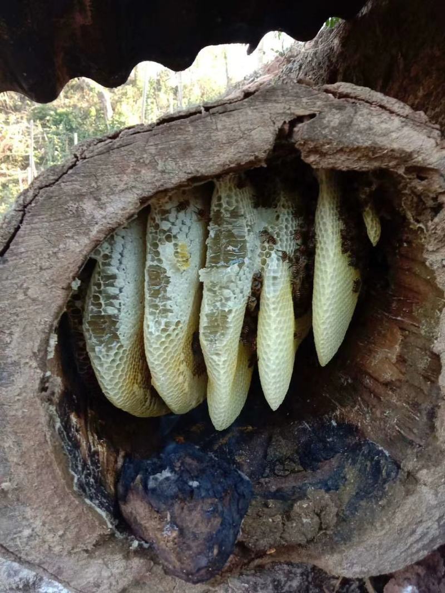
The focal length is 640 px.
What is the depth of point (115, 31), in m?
0.41
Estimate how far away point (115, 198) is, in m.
0.32
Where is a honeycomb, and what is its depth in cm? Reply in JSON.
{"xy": [222, 293], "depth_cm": 37.8}
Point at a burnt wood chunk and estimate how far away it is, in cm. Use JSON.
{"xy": [186, 508], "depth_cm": 38.4}
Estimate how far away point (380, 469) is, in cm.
41.6
